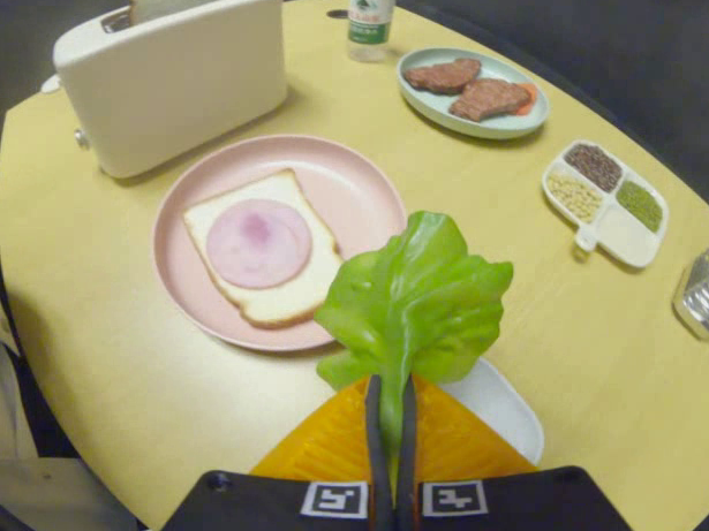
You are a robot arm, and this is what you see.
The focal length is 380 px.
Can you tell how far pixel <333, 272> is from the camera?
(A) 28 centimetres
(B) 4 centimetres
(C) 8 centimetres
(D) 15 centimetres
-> A
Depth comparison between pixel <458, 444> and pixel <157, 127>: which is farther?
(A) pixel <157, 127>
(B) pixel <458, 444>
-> A
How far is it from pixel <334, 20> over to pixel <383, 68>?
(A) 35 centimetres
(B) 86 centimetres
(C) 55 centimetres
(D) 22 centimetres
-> D
